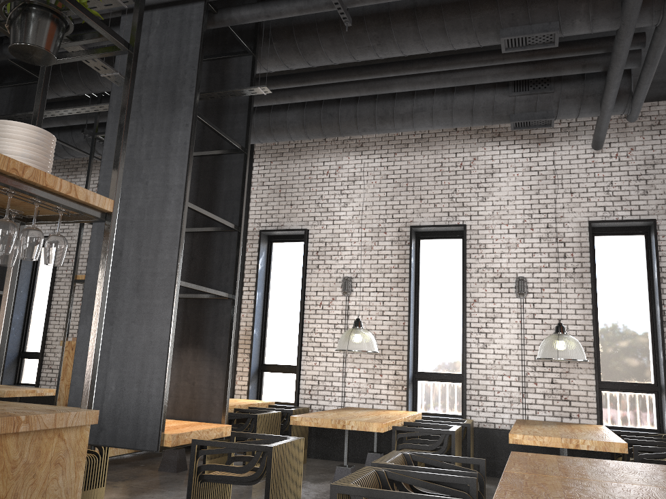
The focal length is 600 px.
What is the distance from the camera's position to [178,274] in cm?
454

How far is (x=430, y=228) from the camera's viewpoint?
8.79 m

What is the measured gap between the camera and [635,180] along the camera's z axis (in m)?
8.01

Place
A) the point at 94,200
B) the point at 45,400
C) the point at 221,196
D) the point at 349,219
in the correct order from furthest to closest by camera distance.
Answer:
the point at 45,400 > the point at 349,219 > the point at 221,196 > the point at 94,200

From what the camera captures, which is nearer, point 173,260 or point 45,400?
point 173,260

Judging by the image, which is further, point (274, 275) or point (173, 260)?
point (274, 275)

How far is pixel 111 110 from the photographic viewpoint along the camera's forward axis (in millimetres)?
5058

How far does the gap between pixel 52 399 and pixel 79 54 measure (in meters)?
8.54

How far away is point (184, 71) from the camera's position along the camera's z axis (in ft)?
16.1

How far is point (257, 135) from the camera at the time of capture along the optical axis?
27.0 ft

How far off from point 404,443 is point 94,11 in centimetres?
536

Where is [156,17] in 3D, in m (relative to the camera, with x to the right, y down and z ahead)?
(-1.51, -1.99, 5.11)

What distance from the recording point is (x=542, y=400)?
786 cm

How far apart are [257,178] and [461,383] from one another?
450 cm

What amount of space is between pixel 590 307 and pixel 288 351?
14.4 feet

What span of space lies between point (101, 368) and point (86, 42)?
2.52 meters

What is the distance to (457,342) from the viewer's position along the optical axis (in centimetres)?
864

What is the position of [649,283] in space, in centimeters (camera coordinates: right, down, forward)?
(415, 45, 796)

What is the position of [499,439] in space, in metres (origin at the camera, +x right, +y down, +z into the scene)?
(2.15, 2.46, 7.90)

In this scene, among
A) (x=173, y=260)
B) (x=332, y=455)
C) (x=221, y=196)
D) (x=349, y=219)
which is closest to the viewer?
(x=173, y=260)

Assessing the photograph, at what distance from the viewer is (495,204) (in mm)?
8540

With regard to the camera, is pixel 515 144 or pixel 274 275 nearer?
pixel 515 144

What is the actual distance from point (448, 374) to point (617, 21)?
511cm
